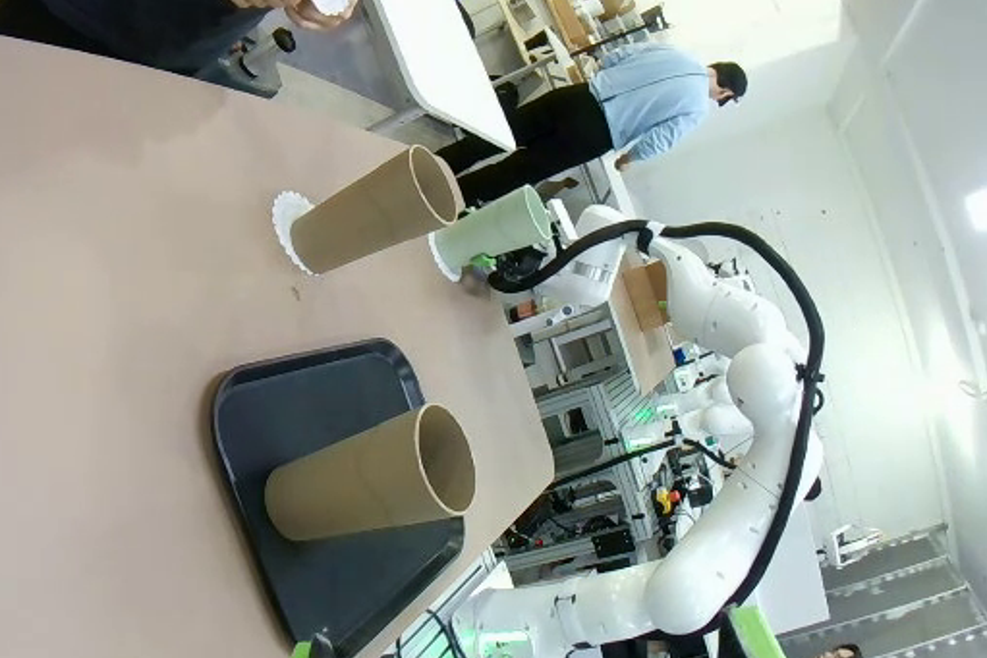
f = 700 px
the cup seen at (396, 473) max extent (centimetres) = 17.4
